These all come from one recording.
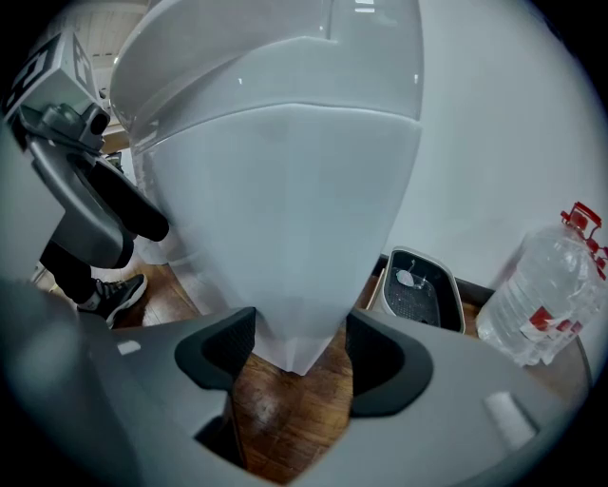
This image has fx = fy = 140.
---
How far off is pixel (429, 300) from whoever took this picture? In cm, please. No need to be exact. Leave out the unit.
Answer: 26
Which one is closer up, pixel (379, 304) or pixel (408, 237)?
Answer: pixel (379, 304)
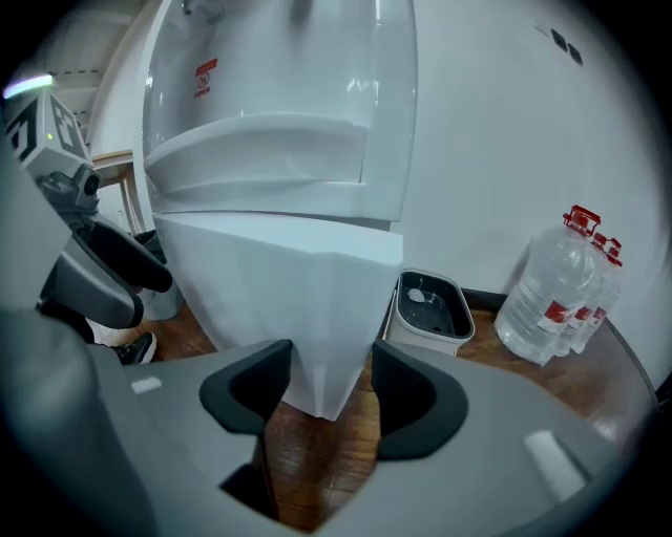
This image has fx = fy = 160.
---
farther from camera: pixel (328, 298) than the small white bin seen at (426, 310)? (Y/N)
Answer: N
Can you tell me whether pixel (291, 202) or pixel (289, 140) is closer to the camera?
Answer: pixel (289, 140)
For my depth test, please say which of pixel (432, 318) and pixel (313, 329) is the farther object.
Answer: pixel (432, 318)
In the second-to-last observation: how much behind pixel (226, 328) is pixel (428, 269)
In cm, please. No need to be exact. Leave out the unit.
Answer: 24
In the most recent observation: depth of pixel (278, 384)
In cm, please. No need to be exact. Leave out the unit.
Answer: 7
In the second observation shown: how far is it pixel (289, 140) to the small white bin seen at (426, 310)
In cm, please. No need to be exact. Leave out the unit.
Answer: 44
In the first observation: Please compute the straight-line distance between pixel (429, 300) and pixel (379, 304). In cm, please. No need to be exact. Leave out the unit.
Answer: 18
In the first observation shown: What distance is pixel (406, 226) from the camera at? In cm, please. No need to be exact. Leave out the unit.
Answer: 36
